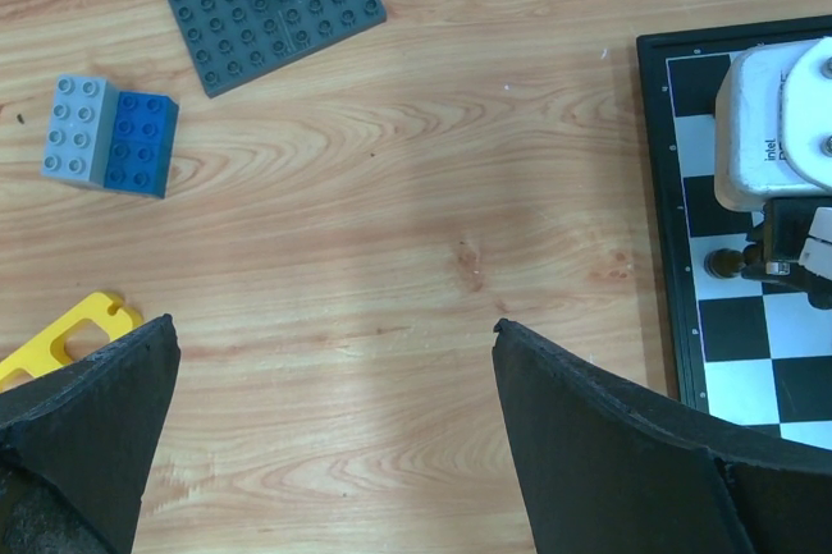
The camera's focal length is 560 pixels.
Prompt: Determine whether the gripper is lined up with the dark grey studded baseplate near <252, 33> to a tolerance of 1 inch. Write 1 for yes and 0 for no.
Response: 0

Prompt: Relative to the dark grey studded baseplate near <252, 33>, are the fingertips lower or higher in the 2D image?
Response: Lower

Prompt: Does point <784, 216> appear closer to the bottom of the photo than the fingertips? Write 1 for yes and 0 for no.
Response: 0

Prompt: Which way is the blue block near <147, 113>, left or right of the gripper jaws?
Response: Left

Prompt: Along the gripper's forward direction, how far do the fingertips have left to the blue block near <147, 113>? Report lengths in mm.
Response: Approx. 216 millimeters

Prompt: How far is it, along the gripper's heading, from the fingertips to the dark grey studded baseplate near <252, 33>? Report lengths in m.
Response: Approx. 0.260 meters

